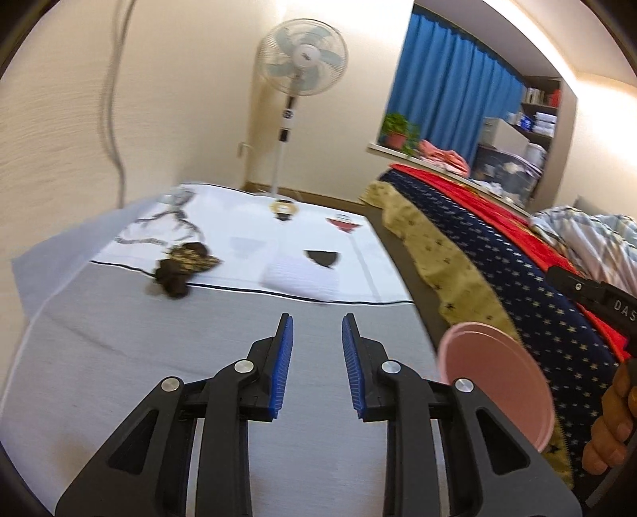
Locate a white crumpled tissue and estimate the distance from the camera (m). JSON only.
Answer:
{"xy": [299, 278], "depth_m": 0.336}

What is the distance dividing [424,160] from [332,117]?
0.76m

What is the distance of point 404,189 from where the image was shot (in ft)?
2.88

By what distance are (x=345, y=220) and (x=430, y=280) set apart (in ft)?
0.97

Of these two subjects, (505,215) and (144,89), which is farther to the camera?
(505,215)

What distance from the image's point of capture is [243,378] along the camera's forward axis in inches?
2.76

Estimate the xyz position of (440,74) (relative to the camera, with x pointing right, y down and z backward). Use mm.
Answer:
(1185, -1796, -1643)

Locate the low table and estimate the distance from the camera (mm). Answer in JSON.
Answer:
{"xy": [120, 358], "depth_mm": 158}

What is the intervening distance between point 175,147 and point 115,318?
1.440 feet

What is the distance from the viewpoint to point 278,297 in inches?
11.75

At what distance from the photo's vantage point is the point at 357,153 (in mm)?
1488

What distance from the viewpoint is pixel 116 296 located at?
213 mm

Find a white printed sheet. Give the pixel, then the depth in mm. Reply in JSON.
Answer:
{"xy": [247, 235], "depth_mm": 411}

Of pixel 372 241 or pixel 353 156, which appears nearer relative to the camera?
pixel 372 241

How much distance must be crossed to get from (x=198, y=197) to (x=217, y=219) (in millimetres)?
101

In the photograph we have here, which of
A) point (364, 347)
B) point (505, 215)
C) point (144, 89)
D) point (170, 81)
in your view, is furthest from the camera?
point (505, 215)

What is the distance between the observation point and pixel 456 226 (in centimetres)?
56.2

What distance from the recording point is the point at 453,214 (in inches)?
23.01

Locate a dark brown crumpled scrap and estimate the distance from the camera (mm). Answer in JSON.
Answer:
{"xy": [181, 269], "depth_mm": 247}

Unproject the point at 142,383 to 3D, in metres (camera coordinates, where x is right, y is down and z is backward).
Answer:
(-0.152, 0.107, -0.151)

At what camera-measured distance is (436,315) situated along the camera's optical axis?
1.877 feet
